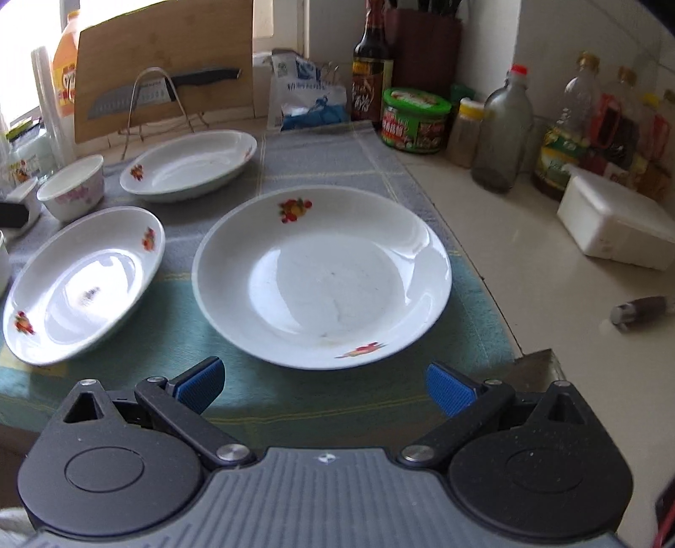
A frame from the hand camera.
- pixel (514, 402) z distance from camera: 8 cm
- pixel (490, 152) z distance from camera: 33 cm
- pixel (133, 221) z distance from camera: 26 cm
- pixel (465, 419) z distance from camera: 7 cm
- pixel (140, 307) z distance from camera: 22 cm
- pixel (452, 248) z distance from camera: 27 cm
